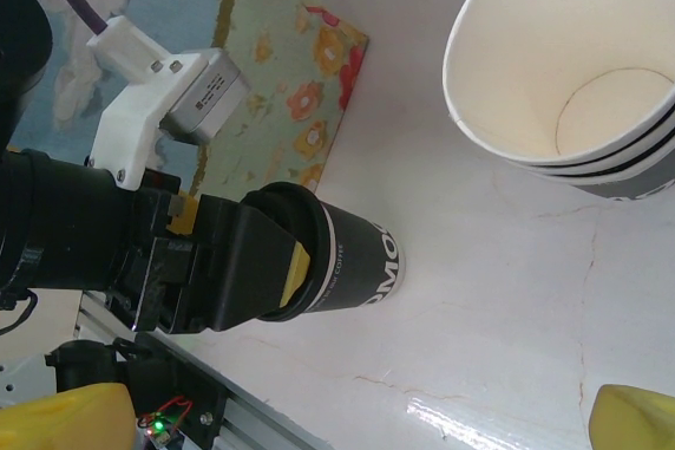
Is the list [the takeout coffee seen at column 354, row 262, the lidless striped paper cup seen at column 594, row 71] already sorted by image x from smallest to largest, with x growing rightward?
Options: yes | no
yes
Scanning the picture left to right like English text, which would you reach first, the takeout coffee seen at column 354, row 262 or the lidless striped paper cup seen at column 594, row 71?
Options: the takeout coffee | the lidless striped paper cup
the takeout coffee
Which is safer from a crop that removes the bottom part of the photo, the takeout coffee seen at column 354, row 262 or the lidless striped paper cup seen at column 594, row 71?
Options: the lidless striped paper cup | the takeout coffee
the lidless striped paper cup
